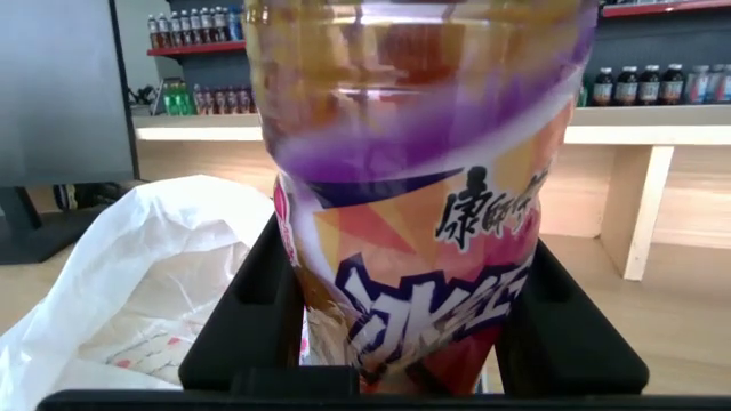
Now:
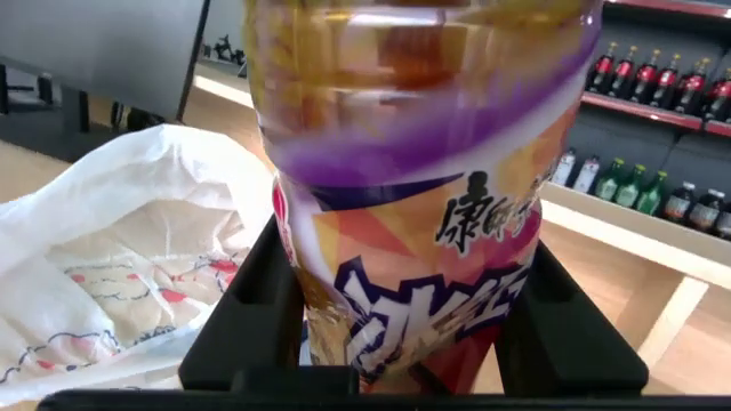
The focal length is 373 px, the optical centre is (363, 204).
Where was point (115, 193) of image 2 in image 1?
[117, 271]
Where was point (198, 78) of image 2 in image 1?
[140, 130]
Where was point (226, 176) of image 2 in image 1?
[220, 212]
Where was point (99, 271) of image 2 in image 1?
[138, 349]
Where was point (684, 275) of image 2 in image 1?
[652, 146]
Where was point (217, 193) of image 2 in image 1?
[212, 233]
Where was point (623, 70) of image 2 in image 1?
out of view
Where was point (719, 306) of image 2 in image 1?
[679, 161]
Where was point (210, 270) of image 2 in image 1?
hidden
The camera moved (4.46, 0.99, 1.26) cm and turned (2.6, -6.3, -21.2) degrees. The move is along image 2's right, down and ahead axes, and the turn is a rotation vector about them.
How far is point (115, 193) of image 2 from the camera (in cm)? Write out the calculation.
Same point in image 1: (117, 271)
Lens distortion: small
Without the rotation = (117, 271) rotated by (-2.6, 6.3, 21.2) degrees = (161, 202)
Parallax in x = 161 - 115 = 46 px
Pixels from centre = 161 - 363 = -202 px
Depth = (focal length × move right - pixels from centre × move ahead) / parallax = (373 × 4.46 - (-202) × 1.26) / 46 = (1663.58 - (-254.52)) / 46 = 1918.1 / 46 = 41.7 cm
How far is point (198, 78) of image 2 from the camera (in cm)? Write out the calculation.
Same point in image 1: (140, 130)
Lens distortion: small
Without the rotation = (140, 130) rotated by (-2.6, 6.3, 21.2) degrees = (229, 87)
Parallax in x = 229 - 198 = 31 px
Pixels from centre = 229 - 363 = -134 px
Depth = (focal length × move right - pixels from centre × move ahead) / parallax = (373 × 4.46 - (-134) × 1.26) / 31 = (1663.58 - (-168.84)) / 31 = 1832.42 / 31 = 59.1 cm
